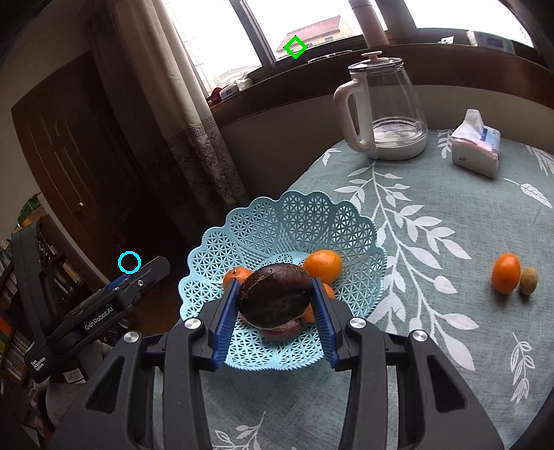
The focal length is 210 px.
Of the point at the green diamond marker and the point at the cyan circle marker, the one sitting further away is the point at the cyan circle marker.
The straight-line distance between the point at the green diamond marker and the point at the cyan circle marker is 1793mm.
